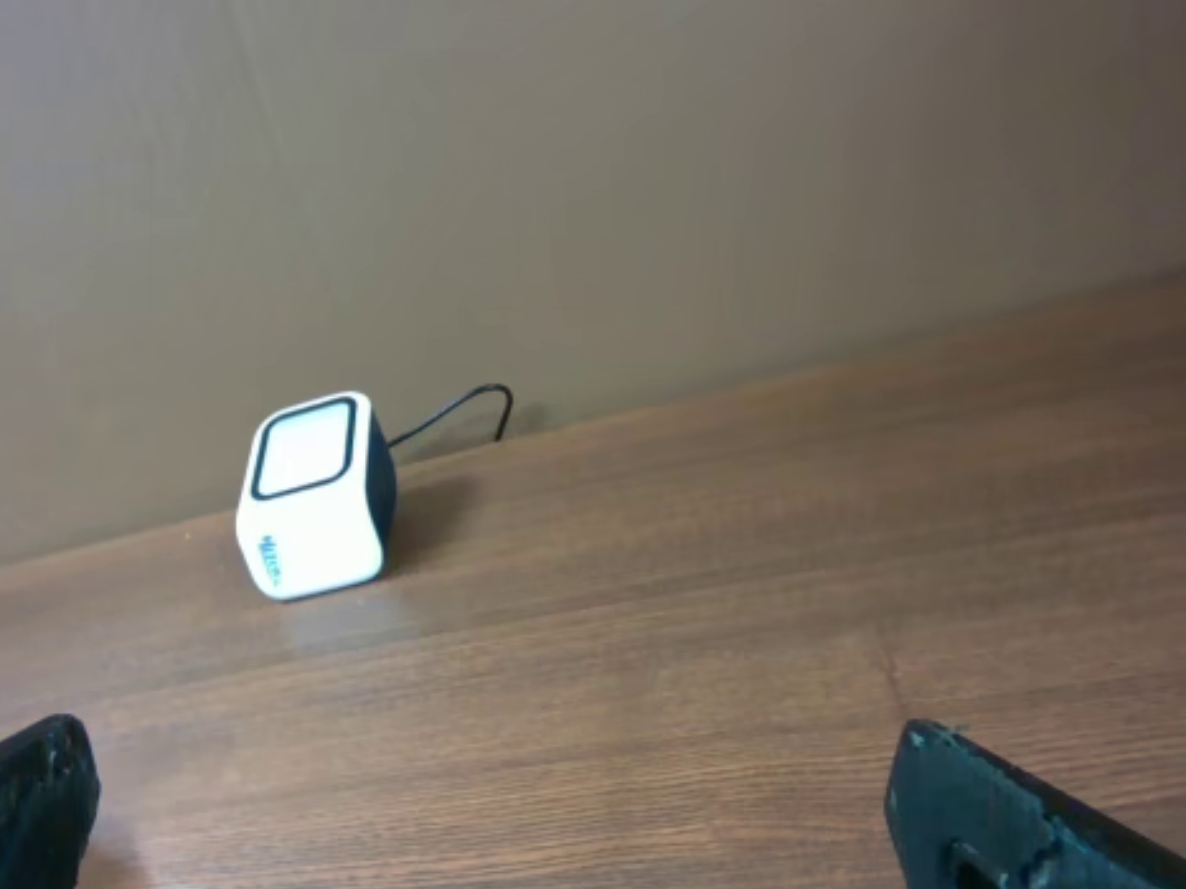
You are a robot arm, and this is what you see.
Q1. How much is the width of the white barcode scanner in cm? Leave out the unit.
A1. 10.4

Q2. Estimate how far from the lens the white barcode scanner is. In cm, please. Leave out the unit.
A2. 51.2

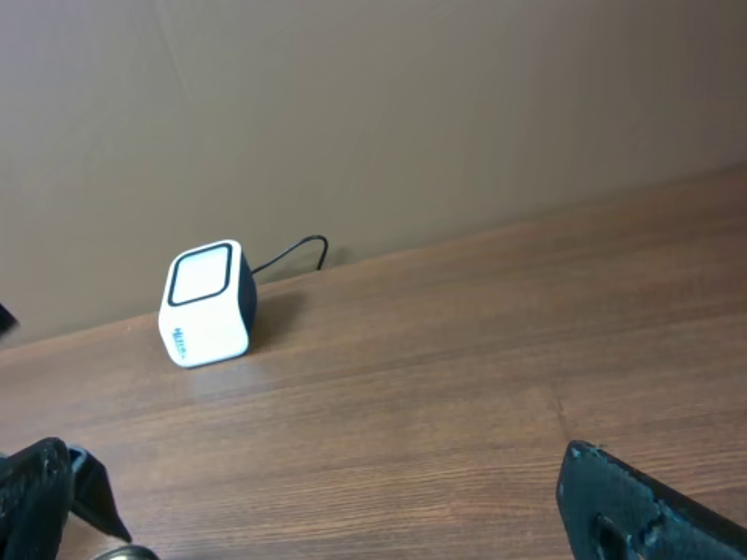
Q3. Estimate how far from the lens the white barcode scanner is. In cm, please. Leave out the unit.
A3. 51.0

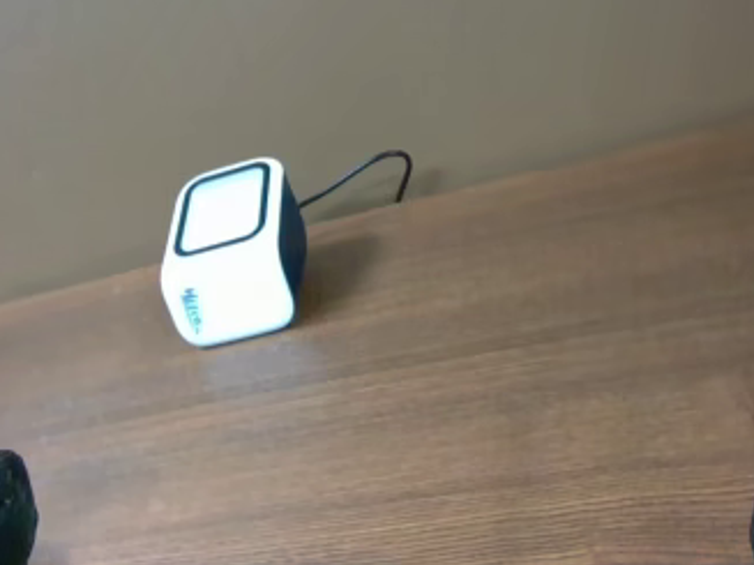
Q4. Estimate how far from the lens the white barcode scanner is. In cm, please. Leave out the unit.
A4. 51.0

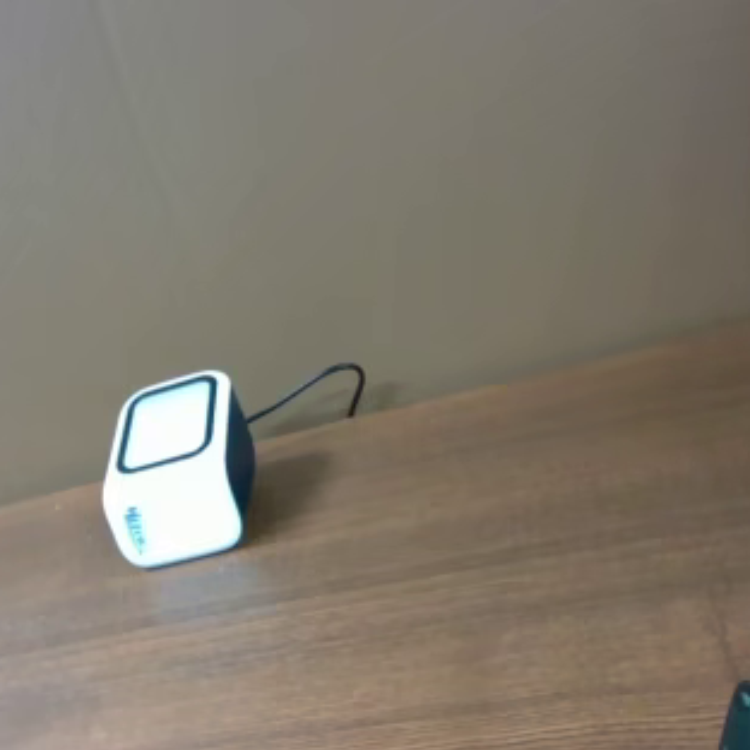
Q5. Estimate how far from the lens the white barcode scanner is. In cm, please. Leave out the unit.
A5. 51.2

